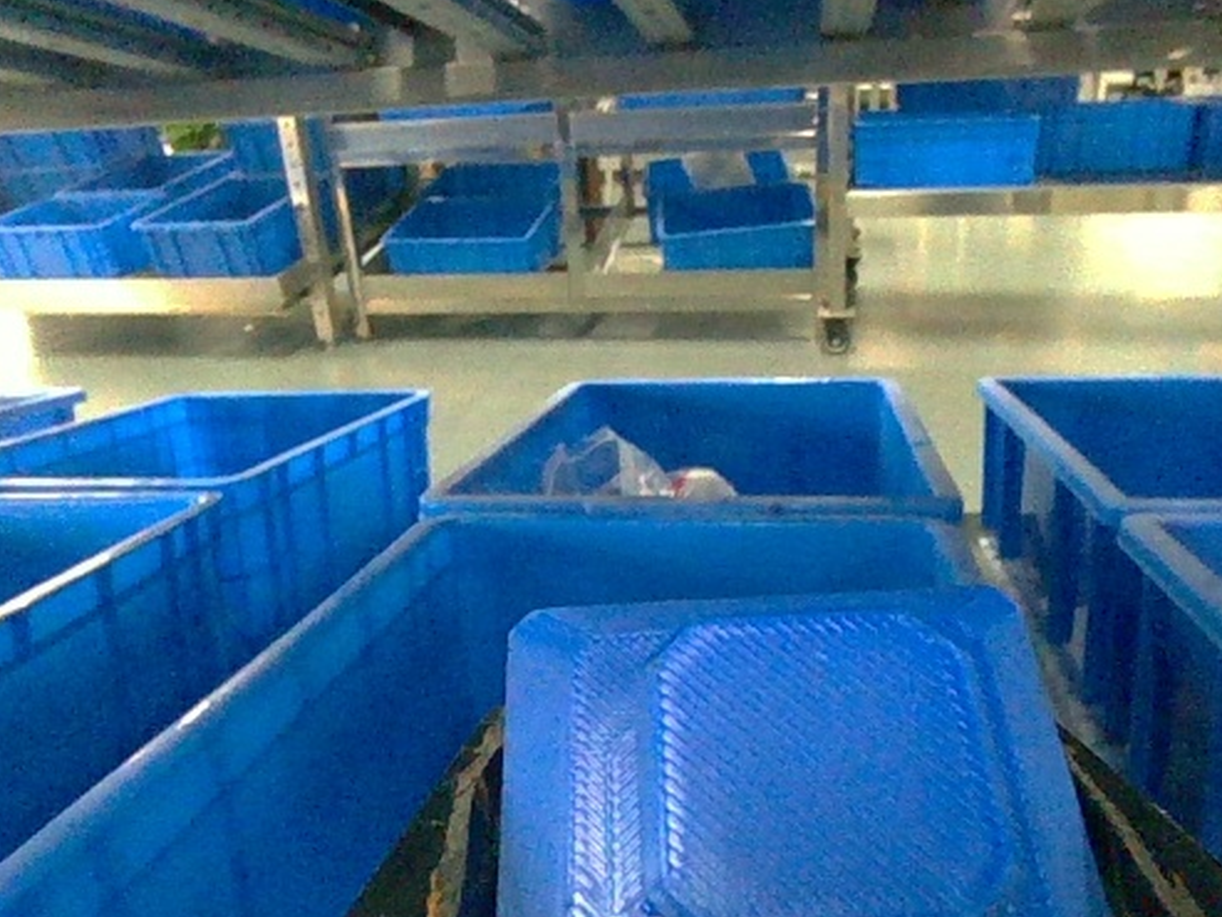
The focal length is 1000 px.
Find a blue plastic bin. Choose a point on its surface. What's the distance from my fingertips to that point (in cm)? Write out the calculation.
Where the fingertips would meet: at (756, 743), depth ≈ 10.0 cm
Blue plastic bin: at (791, 841), depth ≈ 6.4 cm
Forward = object depth - fingertip depth = 6.4 - 10.0 = -3.6 cm
Right of the fingertips ≈ -0.1 cm
Down from the fingertips ≈ -0.2 cm
Distance = √(forward² + right² + down²) = √((-3.6)² + (-0.1)² + (-0.2)²) = 3.6 cm
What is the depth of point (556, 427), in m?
0.929
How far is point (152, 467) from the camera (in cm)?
106.8
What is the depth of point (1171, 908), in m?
0.065
